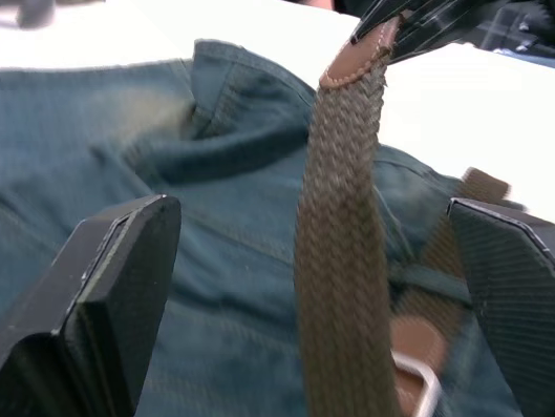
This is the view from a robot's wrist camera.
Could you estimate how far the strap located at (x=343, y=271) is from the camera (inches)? 4.7 in
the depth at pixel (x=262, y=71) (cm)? 36.3 cm
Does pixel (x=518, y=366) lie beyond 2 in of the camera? Yep
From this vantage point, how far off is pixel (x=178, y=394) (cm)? 18.8 cm
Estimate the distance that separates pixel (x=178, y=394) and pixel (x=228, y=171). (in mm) 167 mm
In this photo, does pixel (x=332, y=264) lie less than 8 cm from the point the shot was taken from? Nope
